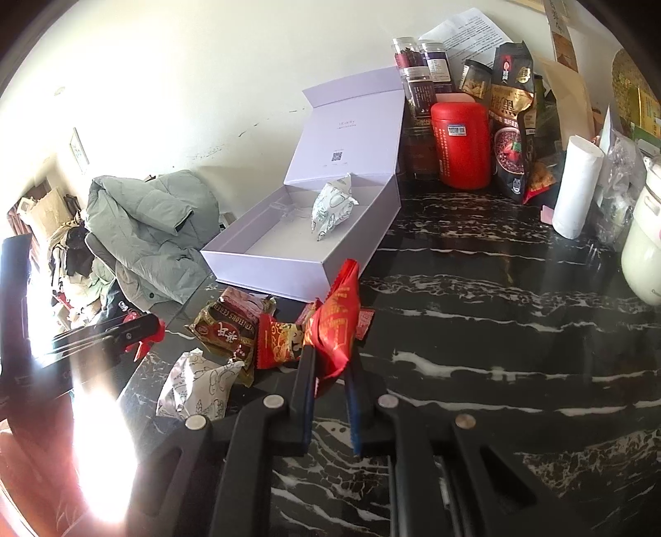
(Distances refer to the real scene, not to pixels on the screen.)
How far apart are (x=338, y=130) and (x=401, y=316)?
15.19 inches

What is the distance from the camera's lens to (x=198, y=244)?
86.5 cm

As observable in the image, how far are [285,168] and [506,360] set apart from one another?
77.3 centimetres

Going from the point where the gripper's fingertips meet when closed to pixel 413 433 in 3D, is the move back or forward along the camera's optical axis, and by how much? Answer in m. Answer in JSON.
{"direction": "back", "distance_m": 0.070}

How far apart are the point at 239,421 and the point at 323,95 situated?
1.969 ft

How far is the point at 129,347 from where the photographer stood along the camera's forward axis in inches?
6.17

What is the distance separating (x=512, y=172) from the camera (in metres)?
0.295

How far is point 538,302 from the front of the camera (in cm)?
18.4

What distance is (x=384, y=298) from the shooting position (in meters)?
0.254

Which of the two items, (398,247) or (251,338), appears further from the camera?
(398,247)

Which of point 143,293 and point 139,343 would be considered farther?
point 143,293

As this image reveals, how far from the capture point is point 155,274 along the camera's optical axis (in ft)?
2.114

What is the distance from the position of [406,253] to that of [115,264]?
2.822 ft

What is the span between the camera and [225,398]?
0.188m

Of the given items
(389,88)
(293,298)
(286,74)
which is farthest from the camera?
(286,74)

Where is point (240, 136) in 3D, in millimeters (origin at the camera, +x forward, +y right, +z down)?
(697, -290, -493)

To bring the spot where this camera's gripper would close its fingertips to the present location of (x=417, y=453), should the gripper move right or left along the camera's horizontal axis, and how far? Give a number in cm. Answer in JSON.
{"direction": "right", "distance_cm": 2.1}

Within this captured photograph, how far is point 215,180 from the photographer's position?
86.5 cm

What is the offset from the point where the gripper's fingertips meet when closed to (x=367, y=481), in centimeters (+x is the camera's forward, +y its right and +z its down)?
(0.3, 2.5, 9.4)

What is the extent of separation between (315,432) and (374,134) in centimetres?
43.9

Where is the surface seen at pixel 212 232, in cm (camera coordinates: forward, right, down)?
(91.9, -45.8, -21.3)

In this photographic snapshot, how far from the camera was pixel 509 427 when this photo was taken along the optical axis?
0.405 feet

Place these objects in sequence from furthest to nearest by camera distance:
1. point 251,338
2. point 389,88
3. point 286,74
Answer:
1. point 286,74
2. point 389,88
3. point 251,338

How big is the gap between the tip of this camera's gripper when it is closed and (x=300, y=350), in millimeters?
93

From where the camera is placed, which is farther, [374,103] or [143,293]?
[143,293]

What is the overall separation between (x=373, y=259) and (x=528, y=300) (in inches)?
7.40

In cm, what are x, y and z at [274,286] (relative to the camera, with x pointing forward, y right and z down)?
(29.5, -6.3, 0.1)
